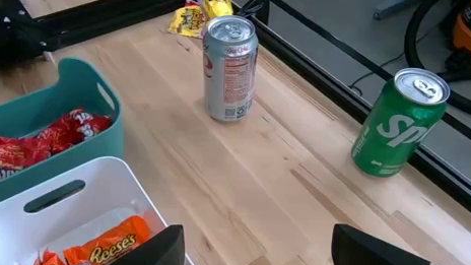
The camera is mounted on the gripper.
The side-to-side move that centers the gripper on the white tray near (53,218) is 0.19 m left.
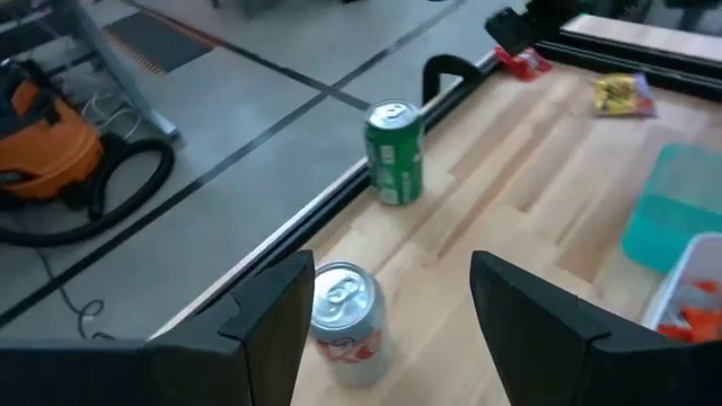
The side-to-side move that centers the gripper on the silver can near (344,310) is 0.02 m left.
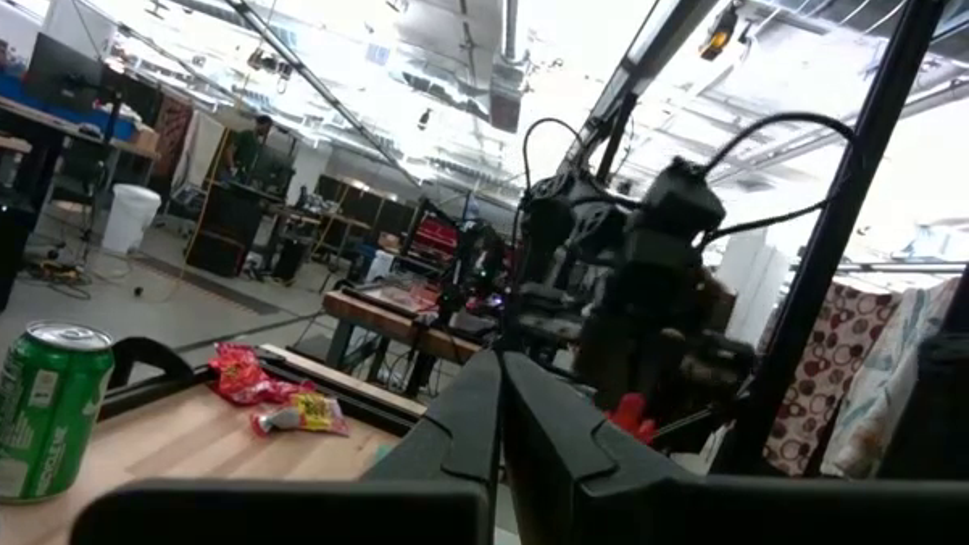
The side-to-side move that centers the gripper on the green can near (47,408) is 0.30 m left.
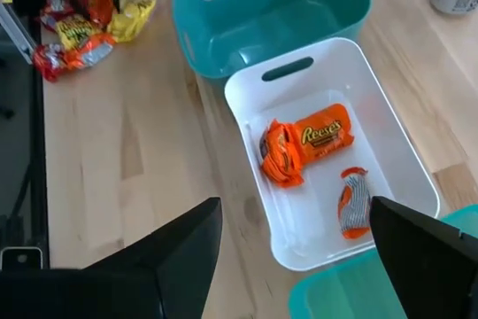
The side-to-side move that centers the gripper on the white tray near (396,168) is 0.11 m right.
